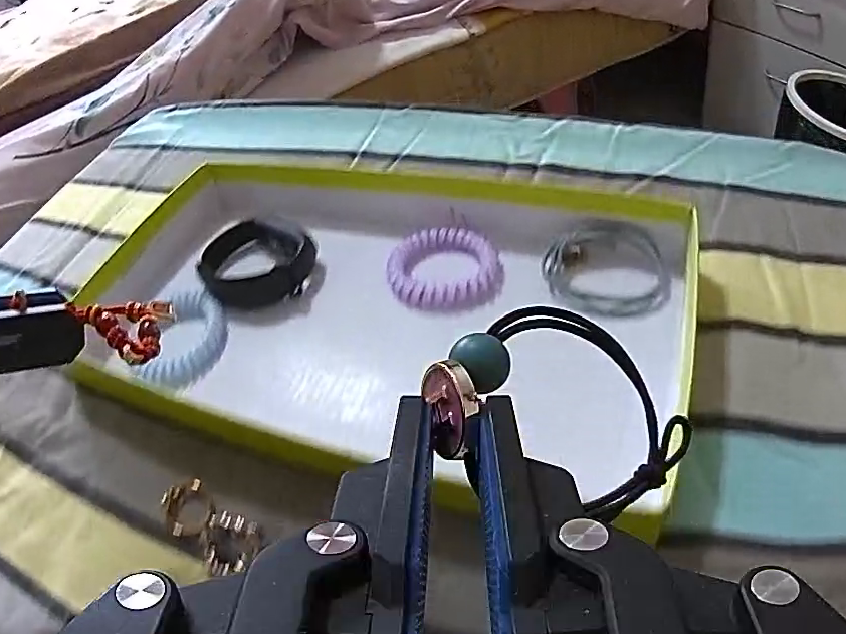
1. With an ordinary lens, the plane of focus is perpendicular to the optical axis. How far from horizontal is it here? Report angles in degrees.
44 deg
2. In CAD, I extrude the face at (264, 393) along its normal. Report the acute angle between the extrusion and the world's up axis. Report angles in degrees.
1 deg
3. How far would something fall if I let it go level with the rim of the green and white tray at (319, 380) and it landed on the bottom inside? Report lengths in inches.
1.1 in
